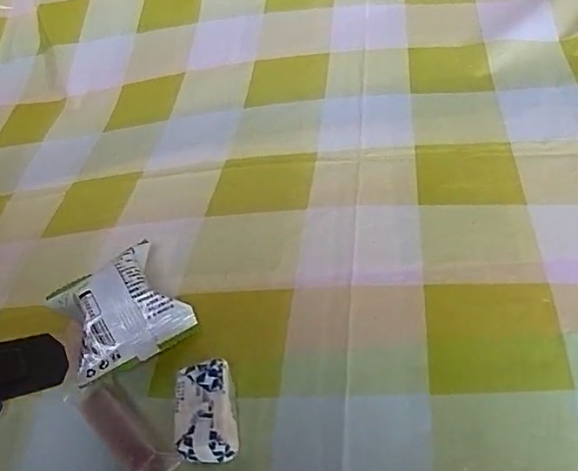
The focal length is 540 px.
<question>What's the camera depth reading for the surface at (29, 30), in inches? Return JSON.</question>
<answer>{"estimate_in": 18.3}</answer>
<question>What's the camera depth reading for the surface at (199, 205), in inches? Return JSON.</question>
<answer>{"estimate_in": 11.9}</answer>
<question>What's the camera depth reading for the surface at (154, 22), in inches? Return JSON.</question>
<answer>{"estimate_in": 17.3}</answer>
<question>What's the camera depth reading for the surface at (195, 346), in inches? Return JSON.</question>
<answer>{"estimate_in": 8.8}</answer>
